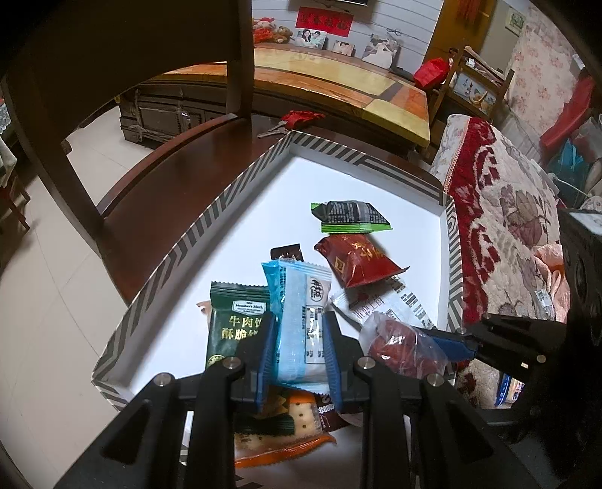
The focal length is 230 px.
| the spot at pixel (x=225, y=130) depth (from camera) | 31.6 centimeters |
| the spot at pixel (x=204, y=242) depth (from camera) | 18.4 centimeters |
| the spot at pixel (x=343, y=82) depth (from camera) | 52.8 centimeters |
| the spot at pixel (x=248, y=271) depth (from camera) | 18.6 centimeters |
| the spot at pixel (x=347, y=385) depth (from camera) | 7.0 centimeters |
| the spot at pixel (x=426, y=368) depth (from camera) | 11.2 centimeters |
